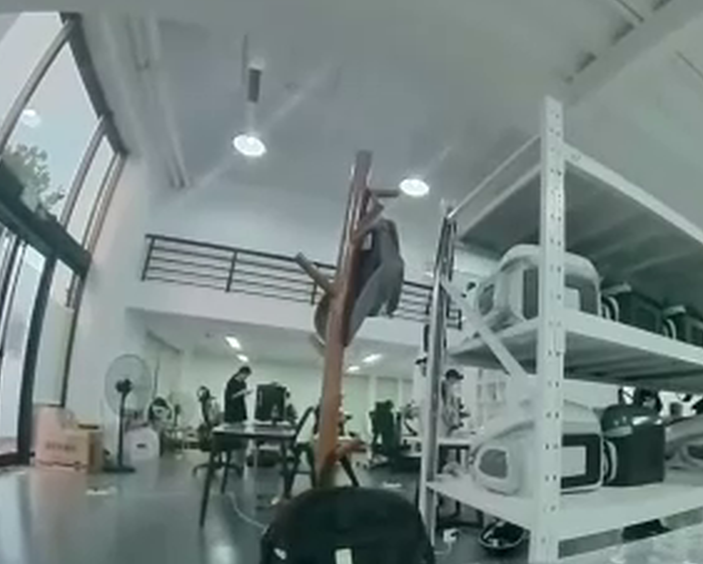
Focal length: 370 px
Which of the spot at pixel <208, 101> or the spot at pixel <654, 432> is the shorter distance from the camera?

spot at pixel <654, 432>

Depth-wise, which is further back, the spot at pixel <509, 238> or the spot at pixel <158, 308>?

spot at pixel <158, 308>

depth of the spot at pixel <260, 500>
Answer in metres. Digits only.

3.44

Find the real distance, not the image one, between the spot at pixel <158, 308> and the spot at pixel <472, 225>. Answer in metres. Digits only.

5.98

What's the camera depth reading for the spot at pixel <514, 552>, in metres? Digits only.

1.87

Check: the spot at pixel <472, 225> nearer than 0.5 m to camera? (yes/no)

No

